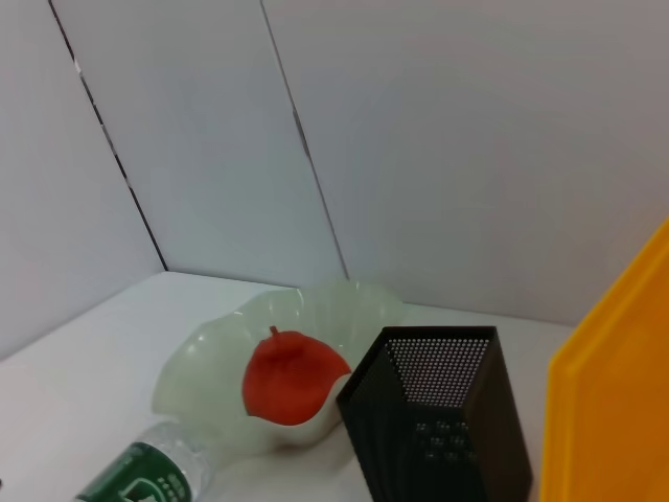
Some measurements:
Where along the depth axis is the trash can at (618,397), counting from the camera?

roughly 32.1 centimeters

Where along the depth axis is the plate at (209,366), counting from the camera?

roughly 57.0 centimeters

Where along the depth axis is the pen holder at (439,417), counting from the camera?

roughly 31.1 centimeters

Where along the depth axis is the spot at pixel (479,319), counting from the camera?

roughly 57.7 centimeters

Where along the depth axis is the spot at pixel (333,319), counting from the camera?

roughly 59.9 centimeters

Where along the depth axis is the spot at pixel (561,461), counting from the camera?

roughly 28.8 centimeters

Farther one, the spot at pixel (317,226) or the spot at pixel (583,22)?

the spot at pixel (317,226)

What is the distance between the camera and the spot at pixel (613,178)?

roughly 44.2 centimeters

